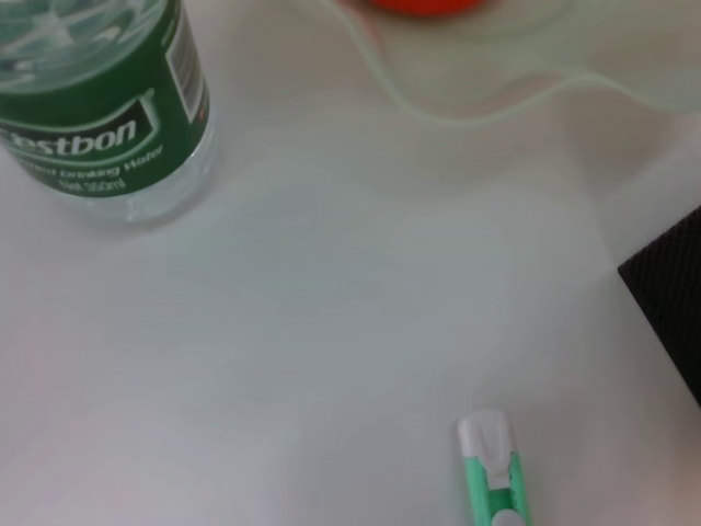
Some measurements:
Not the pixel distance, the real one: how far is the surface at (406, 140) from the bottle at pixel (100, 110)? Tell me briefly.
Estimated: 109 mm.
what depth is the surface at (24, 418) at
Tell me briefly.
About 195 mm.
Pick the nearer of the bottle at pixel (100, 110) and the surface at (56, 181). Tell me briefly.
Pretty sure it's the bottle at pixel (100, 110).
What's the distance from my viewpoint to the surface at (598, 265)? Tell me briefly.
It's 220 mm away.
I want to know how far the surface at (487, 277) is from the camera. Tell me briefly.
The depth is 216 mm.
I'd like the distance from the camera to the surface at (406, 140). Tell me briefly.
The depth is 230 mm.
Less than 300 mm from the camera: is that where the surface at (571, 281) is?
yep
